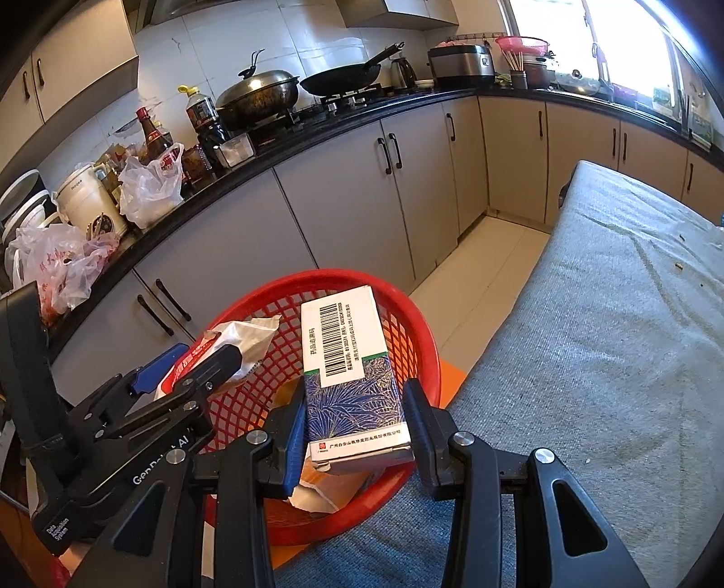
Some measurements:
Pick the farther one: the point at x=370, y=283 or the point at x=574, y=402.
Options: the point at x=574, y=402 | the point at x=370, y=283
the point at x=370, y=283
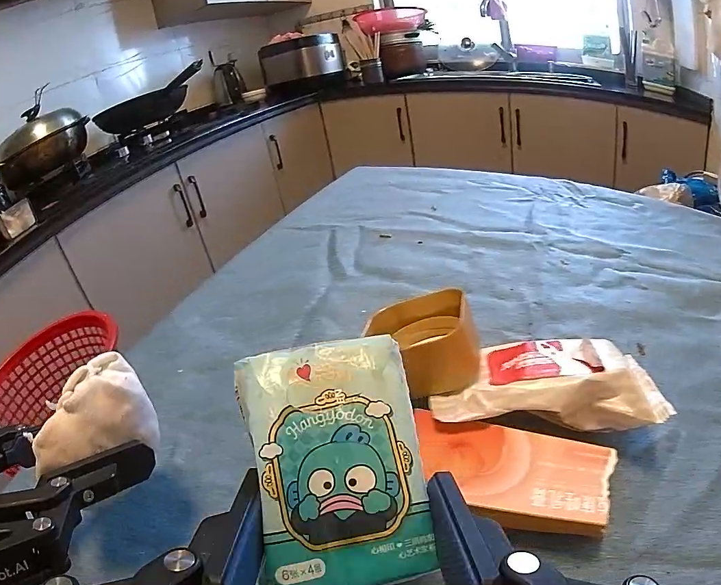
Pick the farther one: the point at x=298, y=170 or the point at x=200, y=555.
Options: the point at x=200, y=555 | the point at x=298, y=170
the point at x=298, y=170
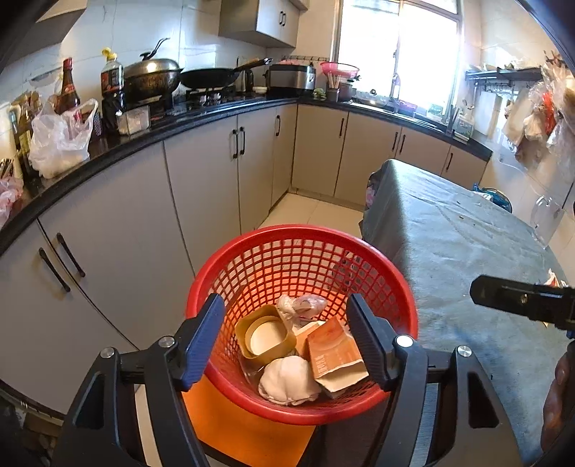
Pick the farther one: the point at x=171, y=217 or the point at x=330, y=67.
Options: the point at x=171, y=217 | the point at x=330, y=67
the point at x=330, y=67
